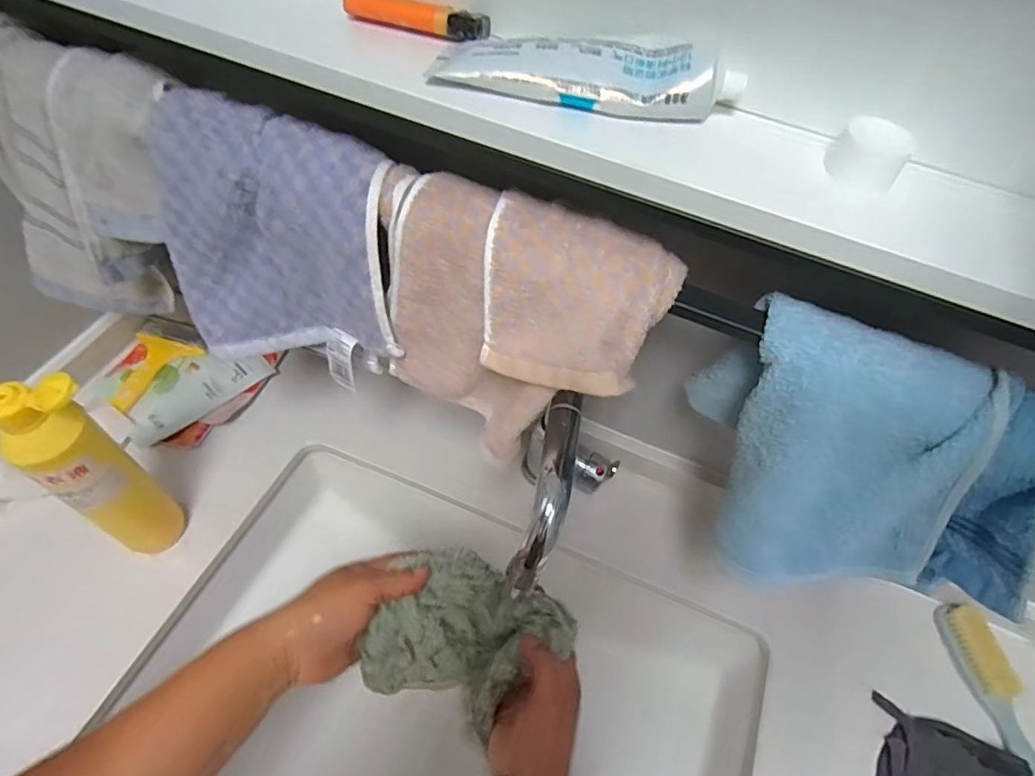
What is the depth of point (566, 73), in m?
0.281
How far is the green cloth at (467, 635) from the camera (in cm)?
44.6
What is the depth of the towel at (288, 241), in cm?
40.5
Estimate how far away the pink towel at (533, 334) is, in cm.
38.2
